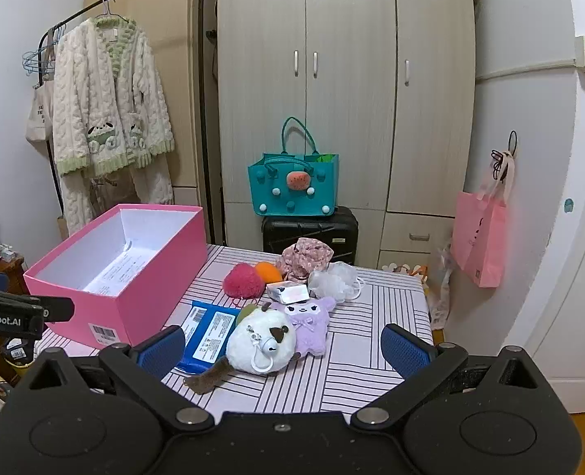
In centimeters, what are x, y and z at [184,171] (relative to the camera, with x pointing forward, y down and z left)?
(135.6, -31.6, 50.4)

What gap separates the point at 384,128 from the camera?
1.053m

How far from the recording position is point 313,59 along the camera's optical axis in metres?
0.978

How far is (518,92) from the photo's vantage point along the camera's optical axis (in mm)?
675

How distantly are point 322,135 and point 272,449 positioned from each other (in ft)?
3.743

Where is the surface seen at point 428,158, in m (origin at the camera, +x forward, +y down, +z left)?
(1.072, -0.313, -0.525)

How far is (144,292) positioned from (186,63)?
1.153 meters

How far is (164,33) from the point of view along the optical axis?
1043 millimetres

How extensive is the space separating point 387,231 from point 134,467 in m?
1.269

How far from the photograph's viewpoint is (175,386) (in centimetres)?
30.9

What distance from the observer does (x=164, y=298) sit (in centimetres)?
40.6

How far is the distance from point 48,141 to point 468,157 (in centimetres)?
198.5

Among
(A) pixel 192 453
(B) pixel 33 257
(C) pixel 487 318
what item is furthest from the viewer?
(B) pixel 33 257

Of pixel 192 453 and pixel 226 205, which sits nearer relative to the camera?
pixel 192 453

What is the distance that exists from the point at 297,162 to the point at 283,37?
0.504 m

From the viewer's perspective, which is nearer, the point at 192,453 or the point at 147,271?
the point at 192,453

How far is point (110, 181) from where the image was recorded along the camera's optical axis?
1.360 meters

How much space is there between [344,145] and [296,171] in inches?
10.25

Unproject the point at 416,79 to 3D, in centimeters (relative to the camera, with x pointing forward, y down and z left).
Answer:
(95.0, -58.7, -45.7)

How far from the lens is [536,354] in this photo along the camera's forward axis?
0.608 metres

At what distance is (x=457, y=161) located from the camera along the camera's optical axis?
41.49 inches

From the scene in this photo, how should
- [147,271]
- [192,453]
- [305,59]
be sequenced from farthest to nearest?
[305,59]
[147,271]
[192,453]
